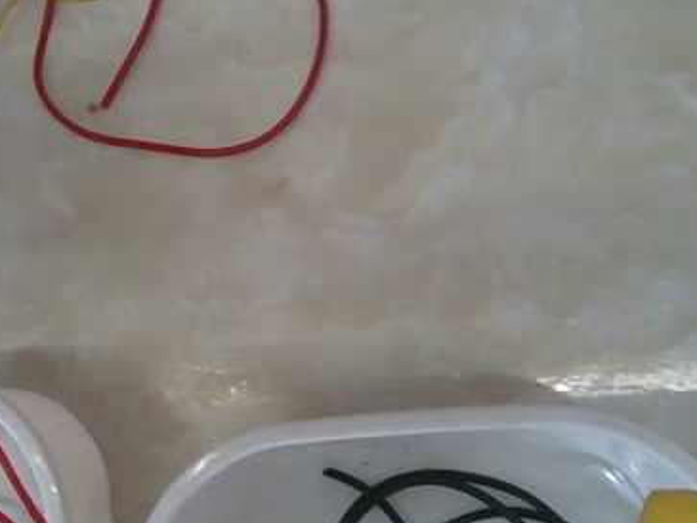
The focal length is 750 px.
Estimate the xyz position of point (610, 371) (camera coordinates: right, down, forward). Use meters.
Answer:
(0.087, 0.037, 0.264)

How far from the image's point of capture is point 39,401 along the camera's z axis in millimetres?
256

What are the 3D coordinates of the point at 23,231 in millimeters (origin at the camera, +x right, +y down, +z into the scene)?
(-128, -12, 284)

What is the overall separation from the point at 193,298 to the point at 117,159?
0.206 feet

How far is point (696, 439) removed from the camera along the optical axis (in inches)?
10.23

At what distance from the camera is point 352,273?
0.897ft

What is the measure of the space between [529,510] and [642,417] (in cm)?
4.9

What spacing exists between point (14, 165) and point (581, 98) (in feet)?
0.709

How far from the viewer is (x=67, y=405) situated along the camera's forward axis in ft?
0.906

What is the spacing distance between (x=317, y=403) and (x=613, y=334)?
103mm

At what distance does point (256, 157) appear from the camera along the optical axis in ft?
0.918

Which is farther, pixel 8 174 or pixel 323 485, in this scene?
pixel 8 174

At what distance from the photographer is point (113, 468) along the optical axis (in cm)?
27.3

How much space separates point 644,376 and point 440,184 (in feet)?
0.308

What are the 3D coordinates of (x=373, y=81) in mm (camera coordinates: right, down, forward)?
(9, -67, 279)

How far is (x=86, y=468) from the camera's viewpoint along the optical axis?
0.783 ft

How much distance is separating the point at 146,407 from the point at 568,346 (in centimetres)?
15.2

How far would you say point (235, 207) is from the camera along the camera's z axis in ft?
0.914

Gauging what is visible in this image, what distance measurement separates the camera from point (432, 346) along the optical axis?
269 millimetres
